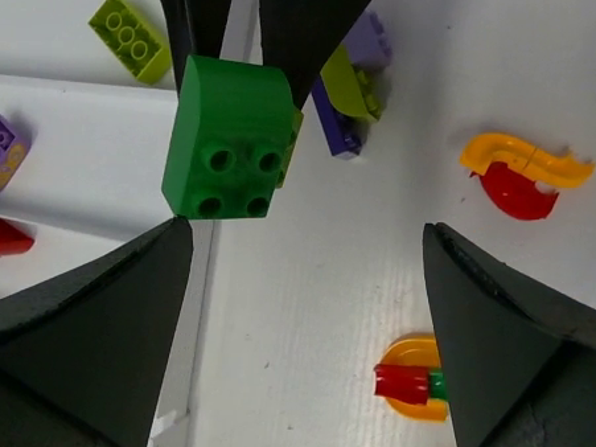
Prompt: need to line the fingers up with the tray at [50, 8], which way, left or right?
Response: left

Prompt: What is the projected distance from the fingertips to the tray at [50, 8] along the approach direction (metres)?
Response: 0.281

